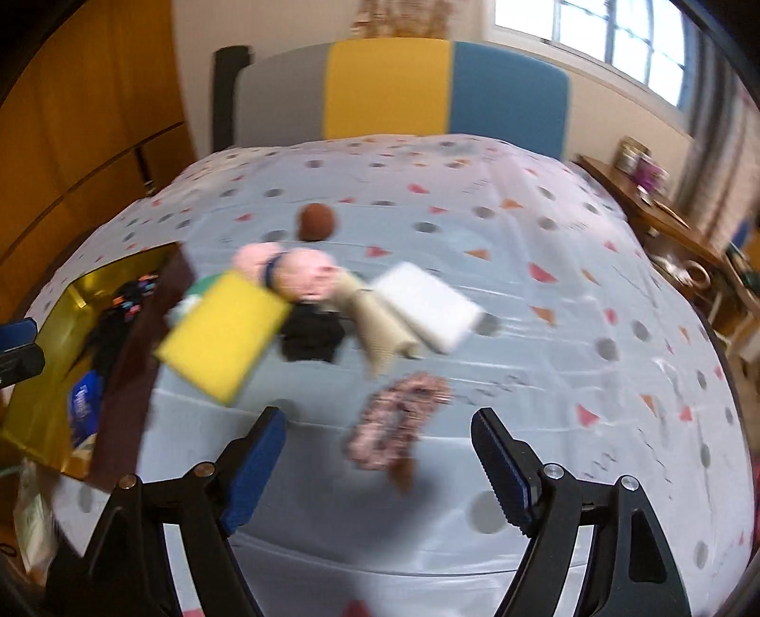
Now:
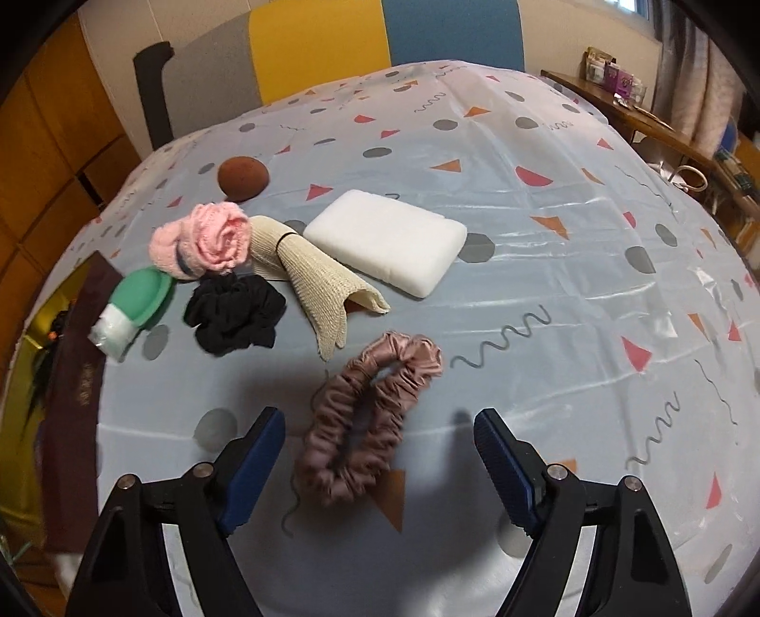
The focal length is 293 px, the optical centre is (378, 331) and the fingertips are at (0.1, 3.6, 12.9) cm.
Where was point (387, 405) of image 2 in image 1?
[413, 416]
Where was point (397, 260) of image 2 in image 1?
[433, 325]
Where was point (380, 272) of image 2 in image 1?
[421, 331]
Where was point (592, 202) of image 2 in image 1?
[581, 300]
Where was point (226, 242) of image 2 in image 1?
[315, 282]
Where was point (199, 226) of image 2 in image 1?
[296, 264]
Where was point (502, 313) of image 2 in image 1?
[494, 373]
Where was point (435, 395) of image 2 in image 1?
[444, 416]
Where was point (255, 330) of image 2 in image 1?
[324, 349]
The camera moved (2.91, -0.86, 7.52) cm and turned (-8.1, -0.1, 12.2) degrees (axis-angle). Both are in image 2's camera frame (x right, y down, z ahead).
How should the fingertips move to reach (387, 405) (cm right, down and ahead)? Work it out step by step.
Same point in image 1: (413, 416)
Lens distortion: small
With the camera's turn undone = (413, 416) rotated by (8.1, 0.1, -12.2) degrees = (425, 364)
Disparity in y = 364 - 405 = -41 px
Pixels from centre = 364 - 331 = 33 px
Depth = (focal length * move down - pixels from centre * move ahead) / disparity = (293 * (-0.86) - 33 * 7.52) / (-41) = (-251.98 - 248.16) / (-41) = -500.14 / (-41) = 12.2 cm
Right of the camera = (x - centre x) * depth / focal length = (387 - 378) * 12.2 / 293 = 0.4 cm
Down from the camera = (y - centre y) * depth / focal length = (405 - 331) * 12.2 / 293 = 3.1 cm
Offset = (right, down, depth) - fingertips = (0.4, 3.1, 12.2) - (0.1, 3.6, 12.9) = (0.3, -0.5, -0.7) cm
If I closed now, would that point be between the fingertips? yes
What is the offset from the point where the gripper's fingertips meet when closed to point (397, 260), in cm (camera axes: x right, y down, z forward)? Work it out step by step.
Same point in image 1: (433, 325)
Lens distortion: small
With the camera's turn undone = (433, 325) rotated by (8.1, 0.1, -12.2) degrees = (427, 272)
Disparity in x = 427 - 397 = 30 px
Pixels from centre = 427 - 378 = 49 px
Depth = (focal length * move right - pixels from centre * move ahead) / disparity = (293 * 2.91 - 49 * 7.52) / 30 = (852.63 - 368.48) / 30 = 484.15 / 30 = 16.1 cm
Right of the camera = (x - centre x) * depth / focal length = (397 - 378) * 16.1 / 293 = 1.0 cm
Down from the camera = (y - centre y) * depth / focal length = (260 - 331) * 16.1 / 293 = -3.9 cm
Offset = (right, down, depth) - fingertips = (1.0, -3.9, 16.1) - (0.1, 3.6, 12.9) = (0.9, -7.5, 3.2) cm
If I closed now, would that point be between the fingertips? no
